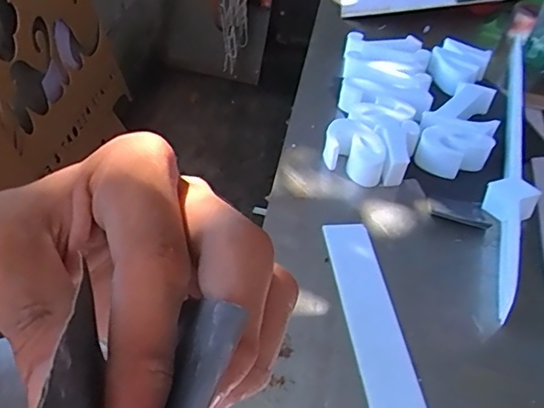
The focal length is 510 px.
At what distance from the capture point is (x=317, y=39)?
100.3 centimetres

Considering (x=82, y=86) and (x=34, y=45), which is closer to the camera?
(x=34, y=45)

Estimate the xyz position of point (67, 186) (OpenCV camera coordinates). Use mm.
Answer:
(-60, -5, 150)

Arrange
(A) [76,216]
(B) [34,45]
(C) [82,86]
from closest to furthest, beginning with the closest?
(A) [76,216] → (B) [34,45] → (C) [82,86]

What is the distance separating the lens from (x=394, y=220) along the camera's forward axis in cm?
61.3

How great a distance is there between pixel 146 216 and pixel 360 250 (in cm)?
46.1

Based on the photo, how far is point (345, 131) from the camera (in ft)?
2.196

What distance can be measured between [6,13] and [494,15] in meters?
1.061

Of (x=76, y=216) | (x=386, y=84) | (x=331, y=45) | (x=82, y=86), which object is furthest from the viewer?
(x=82, y=86)

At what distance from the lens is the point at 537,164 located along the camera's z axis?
71.3cm

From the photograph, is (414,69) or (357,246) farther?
(414,69)

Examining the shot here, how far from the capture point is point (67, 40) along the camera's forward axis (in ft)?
4.975

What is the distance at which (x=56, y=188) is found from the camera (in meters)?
0.152

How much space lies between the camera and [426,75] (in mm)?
783

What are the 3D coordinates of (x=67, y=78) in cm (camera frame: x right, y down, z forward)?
(-60.4, -37.1, 150.6)

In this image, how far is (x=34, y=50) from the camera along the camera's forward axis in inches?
50.72

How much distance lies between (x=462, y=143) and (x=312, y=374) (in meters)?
0.365

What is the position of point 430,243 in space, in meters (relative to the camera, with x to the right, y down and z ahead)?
(0.182, 0.045, 0.588)

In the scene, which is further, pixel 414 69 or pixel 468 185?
pixel 414 69

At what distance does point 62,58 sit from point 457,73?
45.21 inches

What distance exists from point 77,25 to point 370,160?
1.258m

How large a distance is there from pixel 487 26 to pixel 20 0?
3.478ft

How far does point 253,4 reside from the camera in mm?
2211
